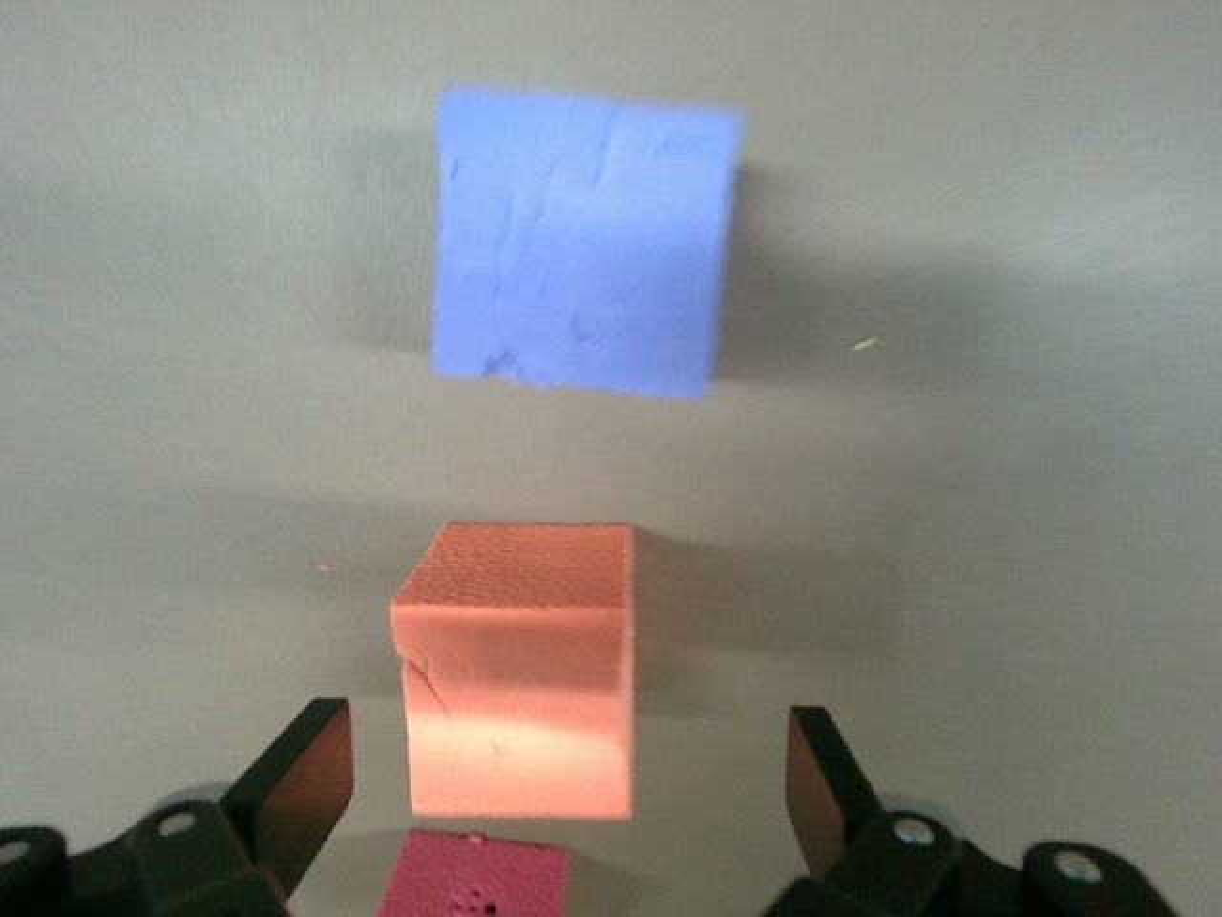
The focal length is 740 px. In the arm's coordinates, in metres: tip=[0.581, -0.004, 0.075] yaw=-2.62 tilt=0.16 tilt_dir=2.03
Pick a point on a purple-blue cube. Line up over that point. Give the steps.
Purple-blue cube: pixel (587, 209)
Where the gripper would land: (576, 692)
Offset right in the image: about 0.006 m
Offset up in the image: about 0.114 m
Image right, in the arm's axes = (cos(yaw), sin(yaw)) = (cos(-2.62), sin(-2.62)) = (-0.867, -0.498)
Image up, in the arm's axes = (-sin(yaw), cos(yaw)) = (0.498, -0.867)
Move = offset right * image right + offset up * image up = 0.006 * (-0.867, -0.498) + 0.114 * (0.498, -0.867) = (0.052, -0.102) m
Target = tip + move = (0.581, -0.004) + (0.052, -0.102) = (0.633, -0.106) m
Distance to move = sqrt(0.052^2 + (-0.102)^2) = 0.114 m
Lined up to begin with (within 0.02 m)? 0.114 >= 0.02, so no
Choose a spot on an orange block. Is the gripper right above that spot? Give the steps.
Orange block: pixel (510, 621)
Where the gripper would land: (576, 692)
Offset right in the image: about -0.015 m
Offset up in the image: about 0.019 m
Image right, in the arm's axes = (cos(yaw), sin(yaw)) = (cos(-2.62), sin(-2.62)) = (-0.867, -0.498)
Image up, in the arm's axes = (-sin(yaw), cos(yaw)) = (0.498, -0.867)
Move = offset right * image right + offset up * image up = -0.015 * (-0.867, -0.498) + 0.019 * (0.498, -0.867) = (0.022, -0.009) m
Target = tip + move = (0.581, -0.004) + (0.022, -0.009) = (0.603, -0.013) m
Distance to move = sqrt(0.022^2 + (-0.009)^2) = 0.024 m
Lined up (within 0.02 m)? 0.024 >= 0.02, so no
